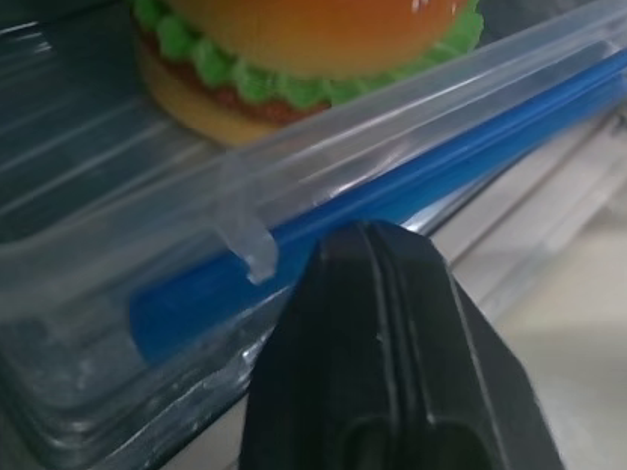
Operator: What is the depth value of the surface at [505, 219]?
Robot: Its depth is about 207 mm.
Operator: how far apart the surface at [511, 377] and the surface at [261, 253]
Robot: Roughly 49 mm in a straight line.
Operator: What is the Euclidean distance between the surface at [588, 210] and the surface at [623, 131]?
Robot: It's about 52 mm.
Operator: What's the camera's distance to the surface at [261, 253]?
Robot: I'd say 102 mm.
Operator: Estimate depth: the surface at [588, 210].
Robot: The depth is 215 mm.
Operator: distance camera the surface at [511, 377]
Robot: Its depth is about 65 mm.
